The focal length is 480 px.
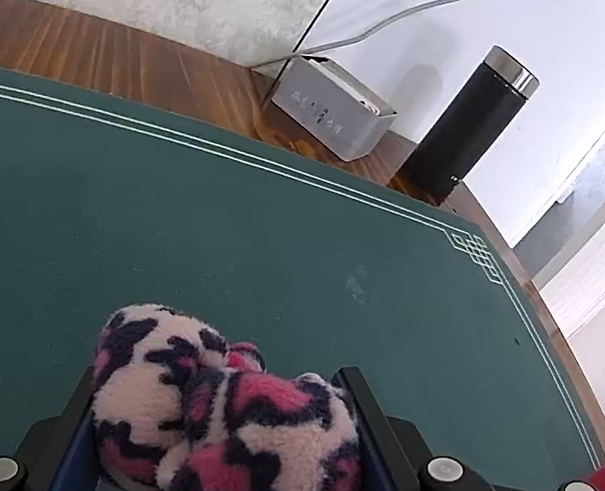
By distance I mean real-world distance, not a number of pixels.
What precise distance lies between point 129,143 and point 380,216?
9.01 inches

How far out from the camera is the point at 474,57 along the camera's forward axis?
62.6cm

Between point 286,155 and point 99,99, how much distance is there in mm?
165

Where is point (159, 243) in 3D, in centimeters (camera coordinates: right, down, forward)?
(-7.6, -0.1, 24.6)

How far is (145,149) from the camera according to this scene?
0.300 meters

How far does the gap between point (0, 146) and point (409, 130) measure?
579 mm

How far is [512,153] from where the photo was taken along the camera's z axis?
2.584 ft

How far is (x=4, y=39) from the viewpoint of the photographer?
308 millimetres

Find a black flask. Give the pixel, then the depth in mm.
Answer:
(465, 125), 518 mm

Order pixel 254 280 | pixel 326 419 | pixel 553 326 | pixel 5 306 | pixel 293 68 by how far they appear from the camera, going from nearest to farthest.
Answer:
1. pixel 326 419
2. pixel 5 306
3. pixel 254 280
4. pixel 293 68
5. pixel 553 326

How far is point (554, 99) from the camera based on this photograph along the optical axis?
0.723m

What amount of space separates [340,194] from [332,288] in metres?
0.130

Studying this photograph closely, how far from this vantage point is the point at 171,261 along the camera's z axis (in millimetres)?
242

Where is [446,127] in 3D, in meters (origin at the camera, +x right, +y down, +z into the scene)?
(0.171, -0.136, 0.533)

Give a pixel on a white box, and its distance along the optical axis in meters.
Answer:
(332,108), 0.467 meters

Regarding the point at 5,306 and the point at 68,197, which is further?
the point at 68,197

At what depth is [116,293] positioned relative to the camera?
0.207 meters

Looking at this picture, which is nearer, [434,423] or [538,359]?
[434,423]

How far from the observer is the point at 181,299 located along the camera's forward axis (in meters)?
0.227
